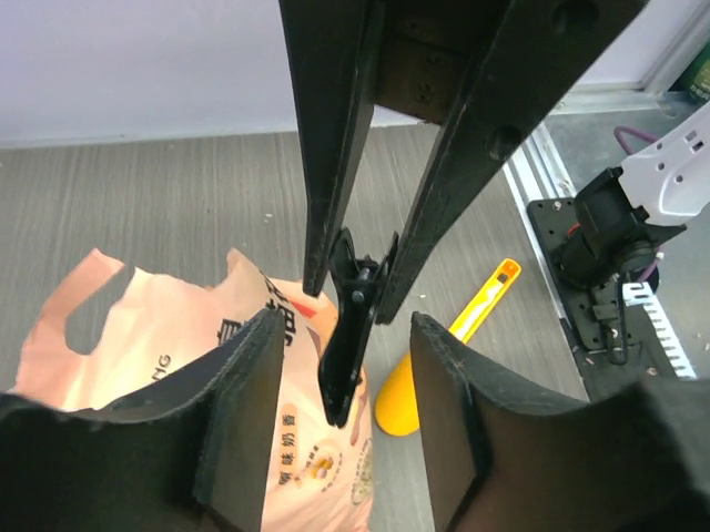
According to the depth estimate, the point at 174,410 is 0.064 m from the camera.
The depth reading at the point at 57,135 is 0.580 m.
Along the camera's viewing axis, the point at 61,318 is 0.256 m out.
